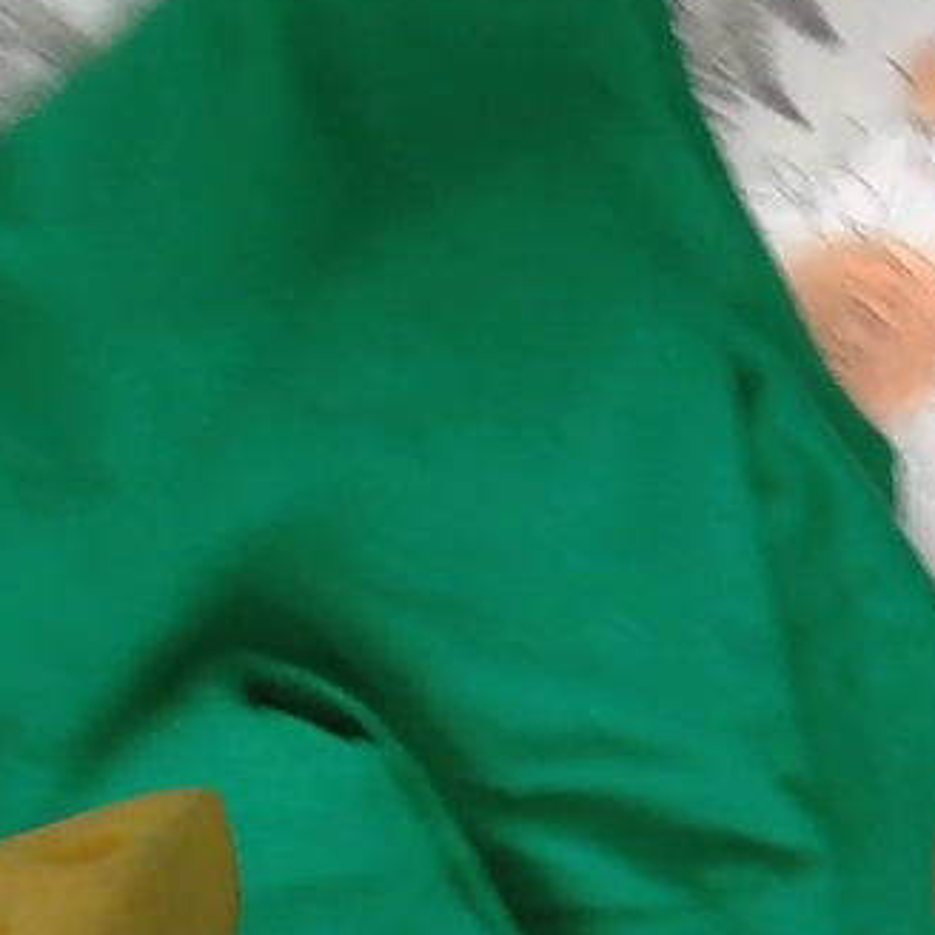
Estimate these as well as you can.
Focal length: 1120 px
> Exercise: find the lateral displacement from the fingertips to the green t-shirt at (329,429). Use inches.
1.8 in to the left, roughly.
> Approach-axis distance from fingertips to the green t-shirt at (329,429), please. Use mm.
It's 114 mm.
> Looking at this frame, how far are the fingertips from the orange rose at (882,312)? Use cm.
It measures 16.3 cm.
